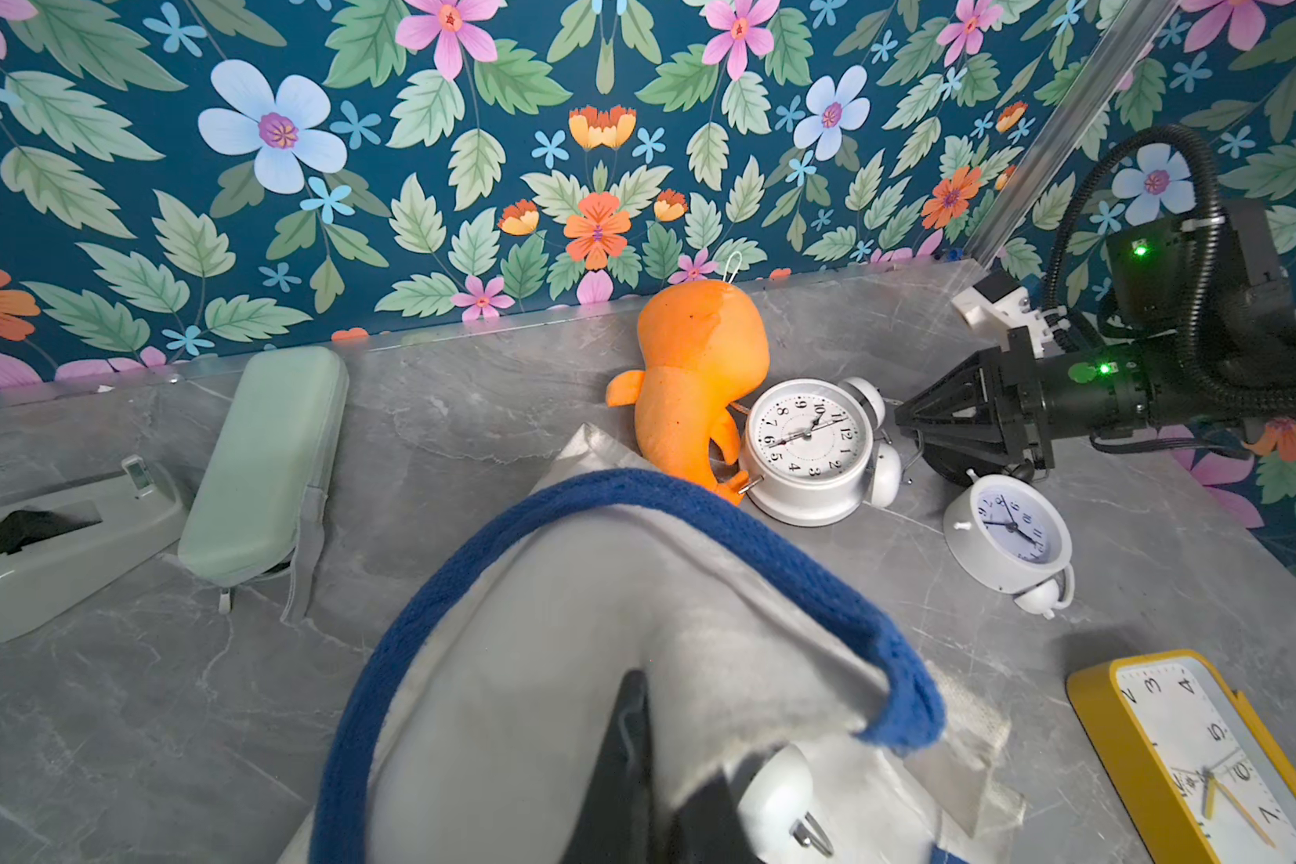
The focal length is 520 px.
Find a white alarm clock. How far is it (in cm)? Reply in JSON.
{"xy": [815, 460], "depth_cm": 43.5}
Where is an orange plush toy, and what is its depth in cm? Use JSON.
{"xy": [700, 327], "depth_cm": 44.9}
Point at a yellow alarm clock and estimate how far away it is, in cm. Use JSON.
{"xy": [1218, 797], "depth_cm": 34.4}
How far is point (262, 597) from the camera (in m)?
0.360
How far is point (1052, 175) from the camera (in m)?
0.663
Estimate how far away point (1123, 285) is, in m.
0.338
